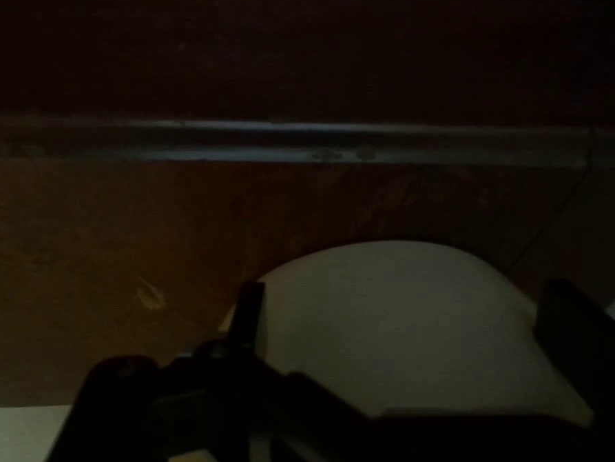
pixel x=16, y=403 vs pixel x=513, y=274 farther ... pixel x=16, y=403
pixel x=502, y=101 z-depth (inches) ... 7
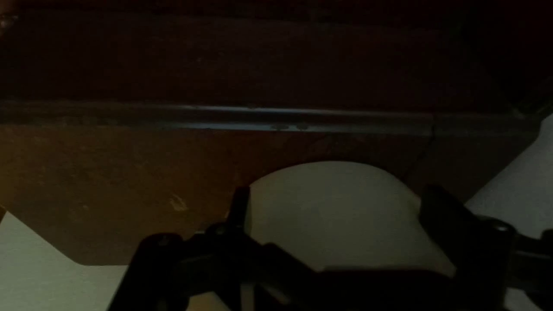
pixel x=355, y=248 vs pixel x=274, y=160 farther ... pixel x=274, y=160
pixel x=393, y=67 z-depth (inches) ... 9
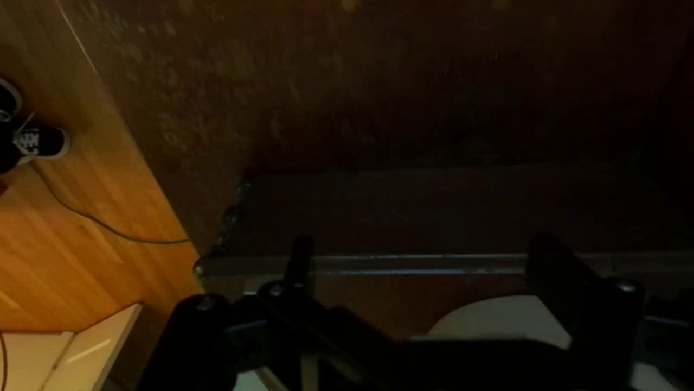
pixel x=114, y=56 vs pixel x=150, y=244 farther ... pixel x=150, y=244
pixel x=664, y=284 z-depth (inches) ... 11
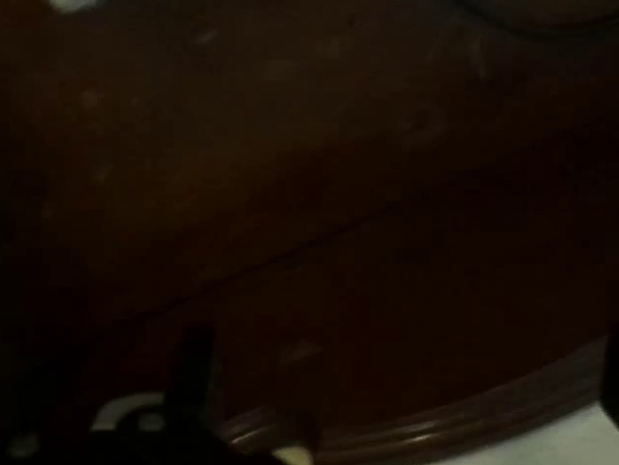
pixel x=240, y=187 vs pixel x=456, y=327 farther ... pixel x=240, y=187
pixel x=388, y=189 z-depth (inches) ... 16
